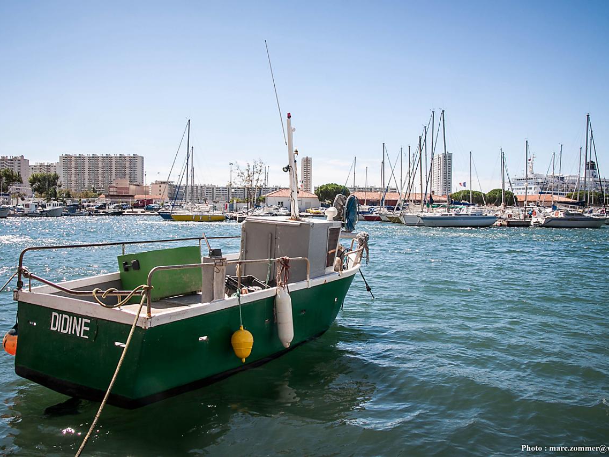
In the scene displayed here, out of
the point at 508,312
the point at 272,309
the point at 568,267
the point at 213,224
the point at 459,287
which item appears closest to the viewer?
the point at 272,309

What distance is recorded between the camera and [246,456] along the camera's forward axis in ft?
18.7

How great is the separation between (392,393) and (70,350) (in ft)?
16.2

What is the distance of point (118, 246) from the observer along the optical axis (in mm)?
34374

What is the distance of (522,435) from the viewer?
6550 millimetres

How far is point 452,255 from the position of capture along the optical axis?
29107 mm

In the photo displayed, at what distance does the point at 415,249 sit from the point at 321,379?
2612 cm

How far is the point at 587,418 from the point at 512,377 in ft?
5.23

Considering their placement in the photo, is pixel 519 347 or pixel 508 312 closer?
pixel 519 347

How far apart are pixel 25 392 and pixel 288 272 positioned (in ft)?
14.6

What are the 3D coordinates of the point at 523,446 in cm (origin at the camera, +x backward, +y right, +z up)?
(-625, 286, -285)

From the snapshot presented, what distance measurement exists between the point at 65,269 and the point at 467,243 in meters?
29.4

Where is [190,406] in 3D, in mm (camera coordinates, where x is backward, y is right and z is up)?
(-6786, -1631, -2554)

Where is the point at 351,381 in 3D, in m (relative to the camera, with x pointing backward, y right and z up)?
(-8.27, 0.81, -2.67)

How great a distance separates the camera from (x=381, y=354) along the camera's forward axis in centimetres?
972

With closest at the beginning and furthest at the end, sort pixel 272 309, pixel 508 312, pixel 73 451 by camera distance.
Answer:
1. pixel 73 451
2. pixel 272 309
3. pixel 508 312

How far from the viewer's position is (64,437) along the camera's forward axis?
588 centimetres

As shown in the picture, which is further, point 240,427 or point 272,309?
point 272,309

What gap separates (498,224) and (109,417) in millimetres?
65539

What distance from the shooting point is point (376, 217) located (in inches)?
2948

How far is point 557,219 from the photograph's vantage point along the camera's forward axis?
61832mm

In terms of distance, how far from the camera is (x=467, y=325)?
12085 millimetres

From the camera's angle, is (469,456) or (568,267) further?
(568,267)
